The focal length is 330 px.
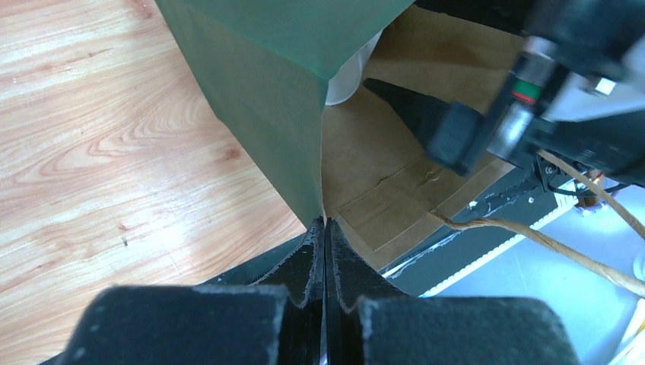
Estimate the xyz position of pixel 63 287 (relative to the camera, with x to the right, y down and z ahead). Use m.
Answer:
(-0.256, 0.098, 0.314)

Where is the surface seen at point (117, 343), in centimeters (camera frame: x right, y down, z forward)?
(-2.0, 1.5, 3.0)

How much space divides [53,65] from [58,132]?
61 mm

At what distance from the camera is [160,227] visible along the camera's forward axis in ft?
1.11

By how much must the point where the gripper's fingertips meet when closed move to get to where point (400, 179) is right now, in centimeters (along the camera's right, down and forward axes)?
(4.9, -2.2, 6.9)

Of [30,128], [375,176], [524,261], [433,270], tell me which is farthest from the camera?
[524,261]

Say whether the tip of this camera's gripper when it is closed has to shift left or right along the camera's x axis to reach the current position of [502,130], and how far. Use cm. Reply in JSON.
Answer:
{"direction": "right", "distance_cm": 6.2}

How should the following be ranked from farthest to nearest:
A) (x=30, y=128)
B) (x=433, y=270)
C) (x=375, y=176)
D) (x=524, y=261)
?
(x=524, y=261) > (x=433, y=270) > (x=30, y=128) > (x=375, y=176)

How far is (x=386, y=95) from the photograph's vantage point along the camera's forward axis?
0.19 metres

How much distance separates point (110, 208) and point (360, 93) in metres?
0.27

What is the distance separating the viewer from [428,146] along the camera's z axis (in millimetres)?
122

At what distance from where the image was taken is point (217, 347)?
3.0 centimetres

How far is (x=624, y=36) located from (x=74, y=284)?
418 millimetres

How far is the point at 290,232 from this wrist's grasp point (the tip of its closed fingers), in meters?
0.24

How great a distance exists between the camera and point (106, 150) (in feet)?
1.04

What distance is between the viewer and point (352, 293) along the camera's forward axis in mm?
72

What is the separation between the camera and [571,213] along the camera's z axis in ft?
1.76

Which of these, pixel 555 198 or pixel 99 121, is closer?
pixel 99 121

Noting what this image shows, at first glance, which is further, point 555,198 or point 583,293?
point 583,293

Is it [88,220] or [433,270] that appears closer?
[88,220]

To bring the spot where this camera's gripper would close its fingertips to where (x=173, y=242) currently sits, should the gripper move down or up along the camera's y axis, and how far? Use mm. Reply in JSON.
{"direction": "down", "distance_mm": 43}

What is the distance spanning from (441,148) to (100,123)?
0.33m

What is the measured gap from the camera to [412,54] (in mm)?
284

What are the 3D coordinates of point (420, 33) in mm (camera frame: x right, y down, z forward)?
(81, -134, 287)

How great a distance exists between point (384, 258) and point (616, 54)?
0.14 m

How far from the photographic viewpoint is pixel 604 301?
57.8cm

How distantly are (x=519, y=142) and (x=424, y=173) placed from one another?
104mm
